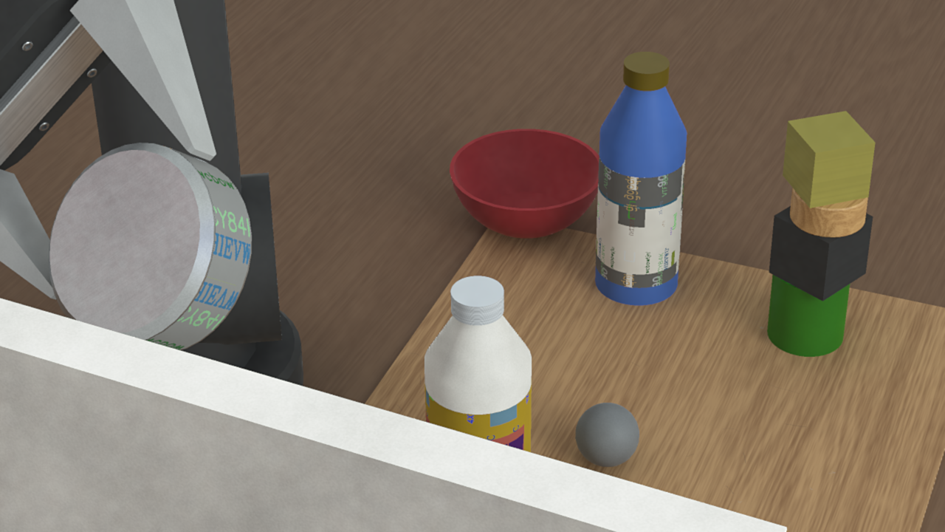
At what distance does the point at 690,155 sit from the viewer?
5.038 feet

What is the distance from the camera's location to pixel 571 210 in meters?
1.401

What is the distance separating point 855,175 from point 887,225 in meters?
0.221

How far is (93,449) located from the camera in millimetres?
592

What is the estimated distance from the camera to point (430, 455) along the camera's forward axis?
1.778 feet

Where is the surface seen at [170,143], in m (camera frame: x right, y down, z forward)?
(-0.174, -0.071, 1.138)

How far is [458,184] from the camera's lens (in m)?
1.417

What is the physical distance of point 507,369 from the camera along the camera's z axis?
111.8cm

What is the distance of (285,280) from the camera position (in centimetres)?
140.2

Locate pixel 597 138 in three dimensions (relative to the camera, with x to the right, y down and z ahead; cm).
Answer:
(9.9, -10.1, 155.8)

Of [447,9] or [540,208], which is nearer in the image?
[540,208]

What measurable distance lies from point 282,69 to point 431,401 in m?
0.588

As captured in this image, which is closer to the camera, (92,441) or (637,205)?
(92,441)

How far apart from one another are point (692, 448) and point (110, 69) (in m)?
0.431

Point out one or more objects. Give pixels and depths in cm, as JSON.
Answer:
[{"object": "bowl", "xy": [526, 181], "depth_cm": 148.3}, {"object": "bottle", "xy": [641, 188], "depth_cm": 131.4}]

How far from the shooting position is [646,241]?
4.390 feet

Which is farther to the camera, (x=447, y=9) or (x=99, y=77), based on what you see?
(x=447, y=9)

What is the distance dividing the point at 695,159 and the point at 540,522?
1.027 metres
